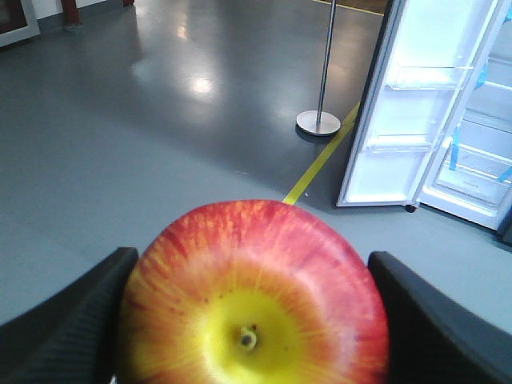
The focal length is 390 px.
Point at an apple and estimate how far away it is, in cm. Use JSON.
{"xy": [248, 294], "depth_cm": 9.4}
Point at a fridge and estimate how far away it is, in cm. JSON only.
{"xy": [433, 135], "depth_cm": 157.3}
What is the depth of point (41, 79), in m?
2.712
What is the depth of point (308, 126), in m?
2.374
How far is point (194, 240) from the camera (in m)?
0.099
